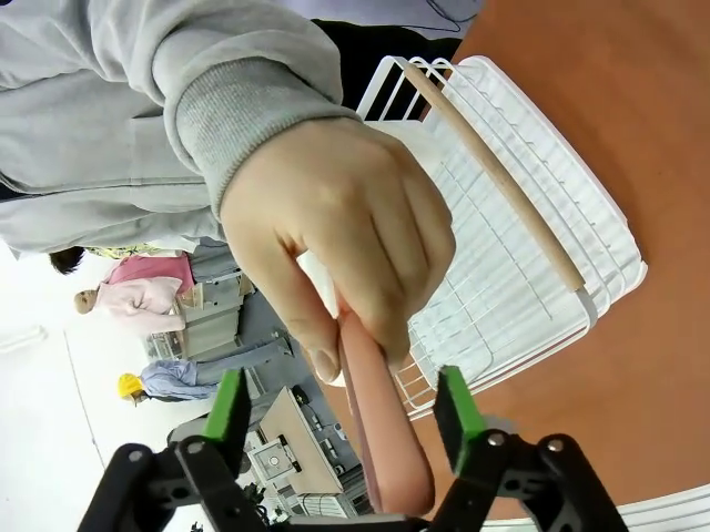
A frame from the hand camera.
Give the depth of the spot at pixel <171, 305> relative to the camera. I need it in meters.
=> 2.53 meters.
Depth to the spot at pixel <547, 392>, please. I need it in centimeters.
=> 48 centimeters.
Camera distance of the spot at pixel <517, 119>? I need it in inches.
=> 15 inches.
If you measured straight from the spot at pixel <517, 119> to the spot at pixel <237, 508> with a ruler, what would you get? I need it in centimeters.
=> 43 centimeters.
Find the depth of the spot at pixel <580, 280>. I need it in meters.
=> 0.25 meters.
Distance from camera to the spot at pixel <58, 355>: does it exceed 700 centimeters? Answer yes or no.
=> No.
